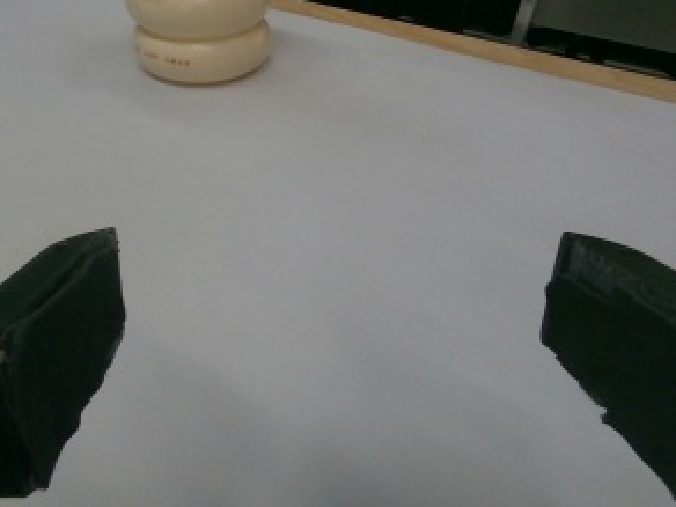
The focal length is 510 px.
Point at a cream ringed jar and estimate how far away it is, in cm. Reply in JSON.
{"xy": [197, 10], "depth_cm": 32.0}
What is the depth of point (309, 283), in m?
0.217
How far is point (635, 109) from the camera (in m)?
0.332
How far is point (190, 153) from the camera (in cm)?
29.3
